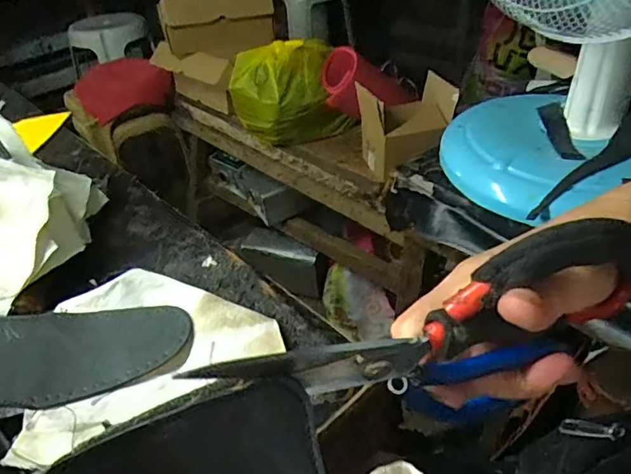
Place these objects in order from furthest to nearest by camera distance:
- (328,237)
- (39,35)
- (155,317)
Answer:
(39,35), (328,237), (155,317)

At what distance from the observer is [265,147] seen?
3.973 ft

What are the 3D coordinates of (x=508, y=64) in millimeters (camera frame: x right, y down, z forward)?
(676, -603, 1753)

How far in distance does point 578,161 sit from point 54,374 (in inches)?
22.15

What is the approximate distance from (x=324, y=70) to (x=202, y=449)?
3.387 feet

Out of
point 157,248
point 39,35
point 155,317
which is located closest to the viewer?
point 155,317

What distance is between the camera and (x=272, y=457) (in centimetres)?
17.7

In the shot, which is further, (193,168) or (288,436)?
(193,168)

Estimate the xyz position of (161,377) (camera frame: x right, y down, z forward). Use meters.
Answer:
(-0.101, 0.092, 0.329)

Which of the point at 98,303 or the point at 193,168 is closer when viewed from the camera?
the point at 98,303

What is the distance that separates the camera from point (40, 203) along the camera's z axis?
0.400 metres

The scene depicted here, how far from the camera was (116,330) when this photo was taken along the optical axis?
0.355m

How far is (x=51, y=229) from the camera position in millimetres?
399

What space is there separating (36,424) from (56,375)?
0.107ft

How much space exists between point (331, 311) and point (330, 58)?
0.599 m

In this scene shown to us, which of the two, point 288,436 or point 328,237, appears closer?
point 288,436

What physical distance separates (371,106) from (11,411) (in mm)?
776

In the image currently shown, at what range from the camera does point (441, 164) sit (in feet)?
2.242

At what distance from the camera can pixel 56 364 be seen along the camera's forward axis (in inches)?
13.06

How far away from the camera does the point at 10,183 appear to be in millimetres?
405

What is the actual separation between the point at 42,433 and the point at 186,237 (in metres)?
0.204

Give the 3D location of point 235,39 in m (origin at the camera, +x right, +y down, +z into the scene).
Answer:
(-0.202, -0.501, 1.269)

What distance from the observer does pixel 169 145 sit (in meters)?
1.746
